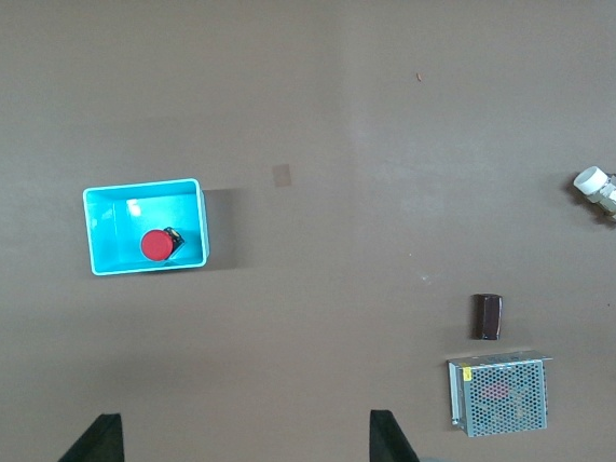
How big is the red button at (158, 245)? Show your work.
Physical size: about 3.8 cm
Edge pixels: (141, 245), (173, 245)
Size in pixels = 173 - 141 = 32 px
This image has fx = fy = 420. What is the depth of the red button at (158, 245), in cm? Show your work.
Depth = focal length * physical size / size in pixels = 420 * 3.8 / 32 = 49.9 cm
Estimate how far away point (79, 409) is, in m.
0.60
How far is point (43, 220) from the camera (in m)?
0.59
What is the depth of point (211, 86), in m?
0.57
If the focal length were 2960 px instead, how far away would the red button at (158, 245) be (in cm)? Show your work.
Depth = focal length * physical size / size in pixels = 2960 * 3.8 / 32 = 351.5 cm
